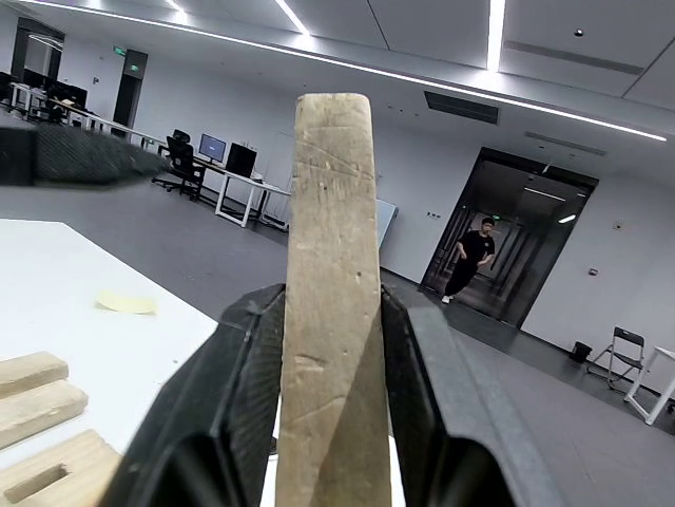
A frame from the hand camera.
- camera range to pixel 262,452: 2.6 in
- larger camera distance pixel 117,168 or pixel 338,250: pixel 117,168
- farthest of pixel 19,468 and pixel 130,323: pixel 130,323
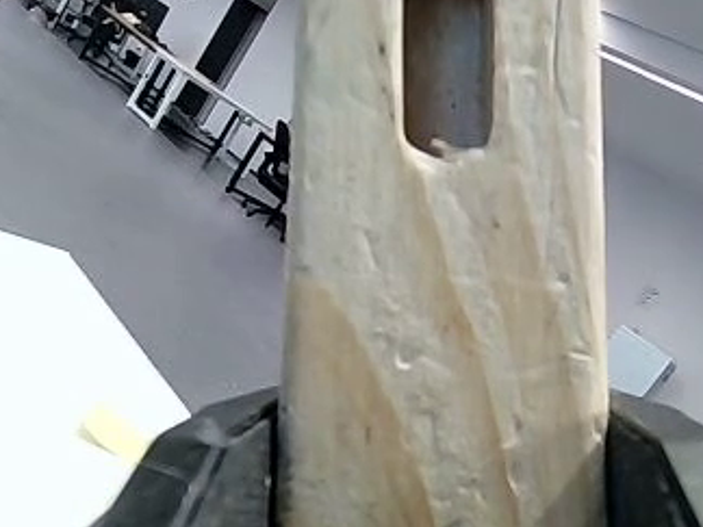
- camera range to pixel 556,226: 3.2 in
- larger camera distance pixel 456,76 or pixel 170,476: pixel 456,76
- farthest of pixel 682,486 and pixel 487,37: pixel 487,37
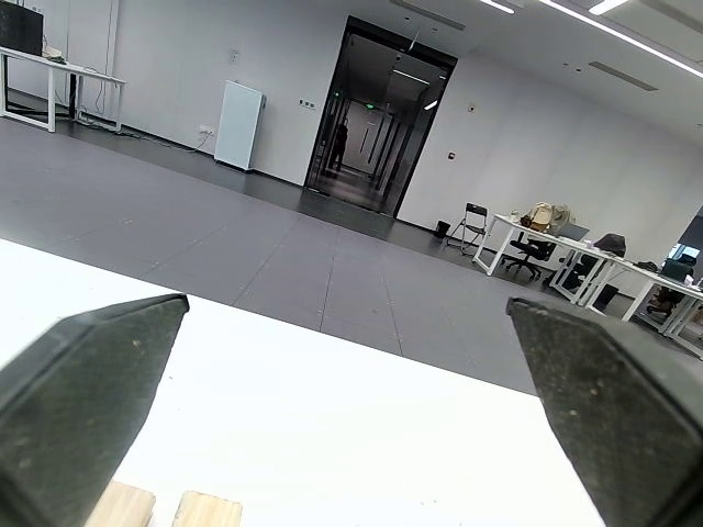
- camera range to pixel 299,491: 9.5 in
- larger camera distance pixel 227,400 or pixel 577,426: pixel 227,400
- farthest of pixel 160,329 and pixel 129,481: pixel 129,481
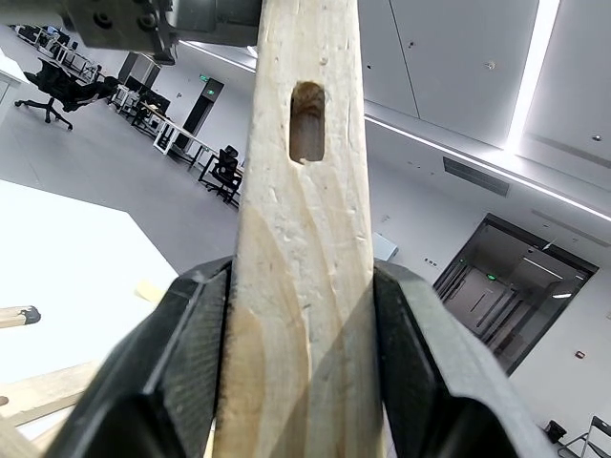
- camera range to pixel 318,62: 3.9 in
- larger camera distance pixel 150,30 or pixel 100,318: pixel 100,318
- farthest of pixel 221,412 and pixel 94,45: pixel 94,45
